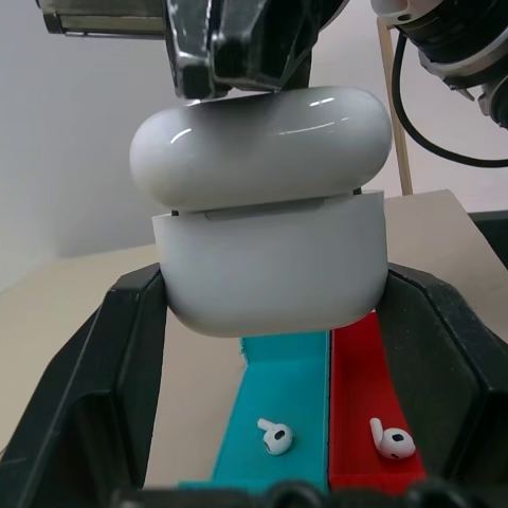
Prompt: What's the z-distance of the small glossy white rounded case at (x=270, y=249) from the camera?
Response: Its depth is about 0.085 metres.

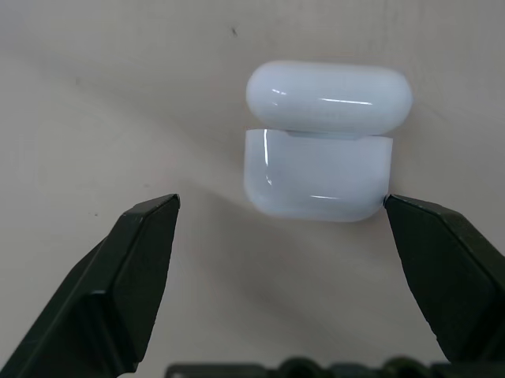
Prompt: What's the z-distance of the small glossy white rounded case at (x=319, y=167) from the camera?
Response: Its depth is about 0.093 metres.

